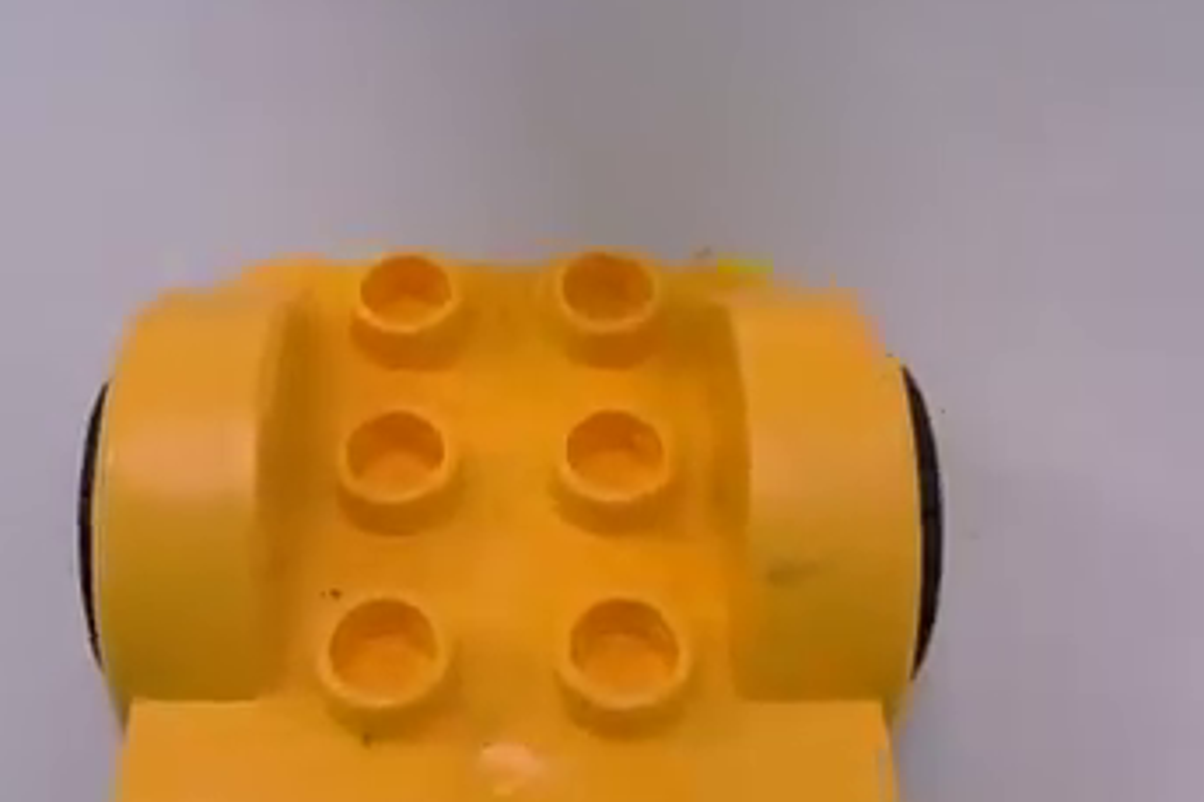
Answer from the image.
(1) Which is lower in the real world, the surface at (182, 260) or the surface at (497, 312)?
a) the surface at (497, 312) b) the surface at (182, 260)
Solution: b)
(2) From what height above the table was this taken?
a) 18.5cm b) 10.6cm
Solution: b)
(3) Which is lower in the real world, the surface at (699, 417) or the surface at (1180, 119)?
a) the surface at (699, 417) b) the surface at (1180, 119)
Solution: b)
